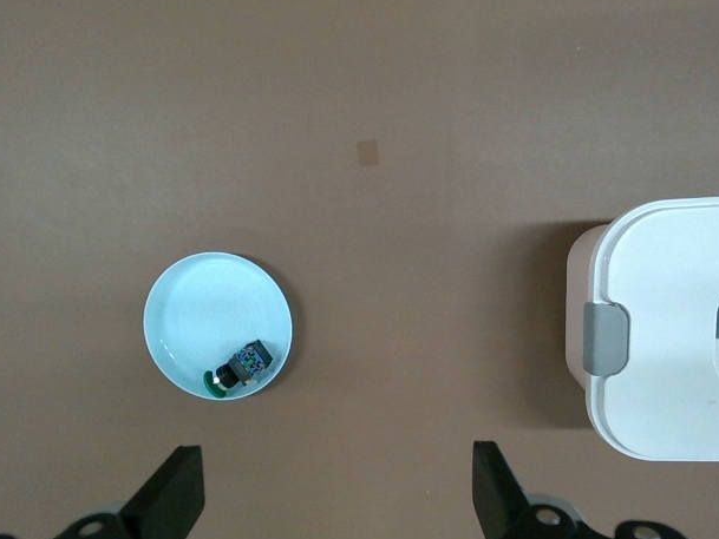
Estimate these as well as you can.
How far from the camera would you say the spot at (390, 189) is (mm)?
547 mm

From the camera, how far is the spot at (376, 241) (mm)?
554 mm

Which of these is closer to the viewer: the spot at (661, 65) or the spot at (241, 459)?
The spot at (661, 65)

Let me know the depth of the spot at (404, 171). Use mm.
543 mm

How far away does the spot at (255, 439) sit from the point where this was shot (mm)?
591 mm

